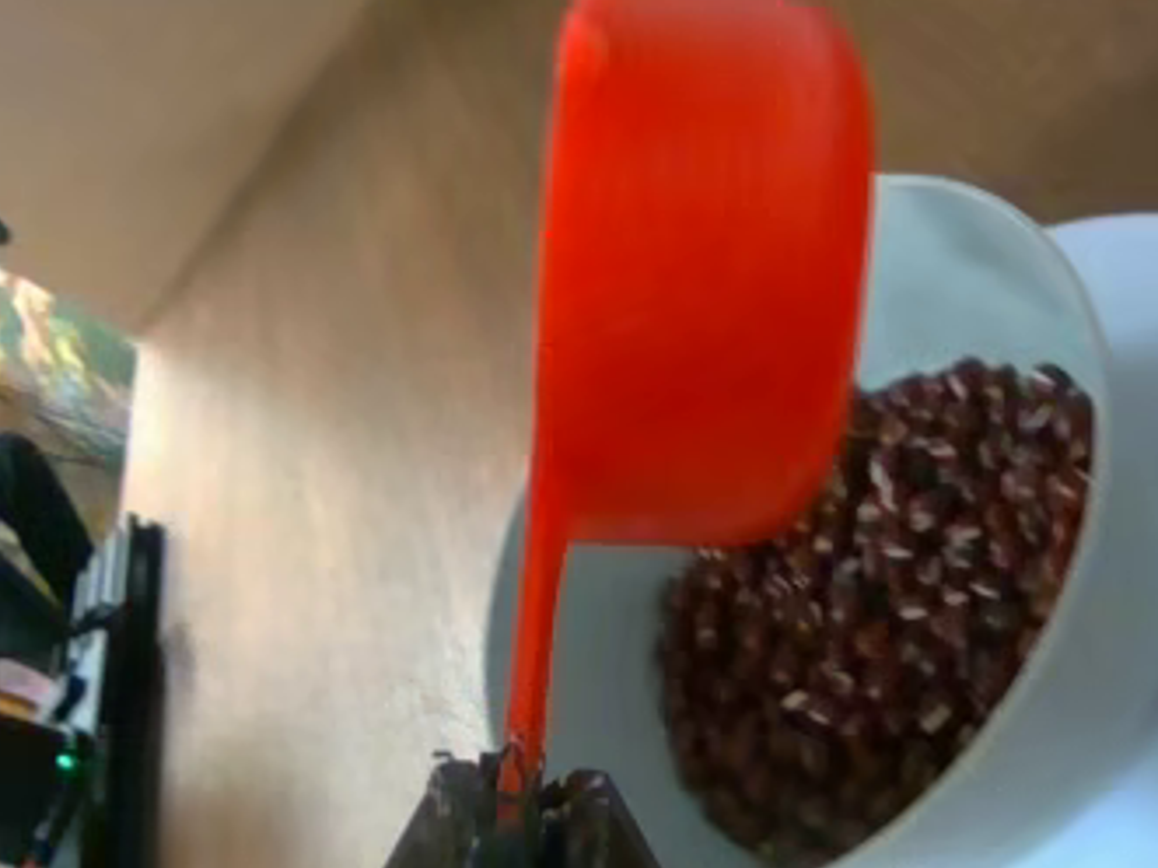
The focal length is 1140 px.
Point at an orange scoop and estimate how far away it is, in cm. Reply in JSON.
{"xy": [711, 110], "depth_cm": 10.1}
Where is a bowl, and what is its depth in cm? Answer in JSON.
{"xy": [977, 292], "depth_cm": 19.1}
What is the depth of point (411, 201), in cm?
62.0
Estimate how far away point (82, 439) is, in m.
2.758
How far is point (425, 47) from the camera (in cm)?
73.0
